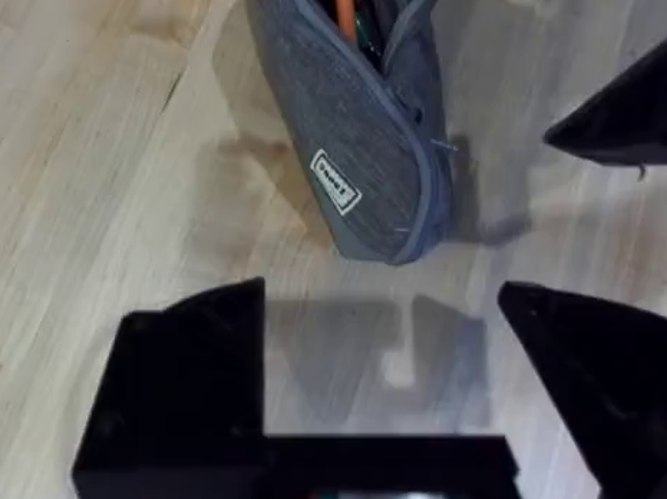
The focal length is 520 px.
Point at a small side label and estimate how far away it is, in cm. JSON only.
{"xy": [344, 195], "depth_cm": 30.2}
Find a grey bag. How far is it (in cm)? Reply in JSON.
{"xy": [363, 115], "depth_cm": 27.2}
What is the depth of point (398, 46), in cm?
28.2
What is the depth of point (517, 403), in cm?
31.8
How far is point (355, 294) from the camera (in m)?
0.331
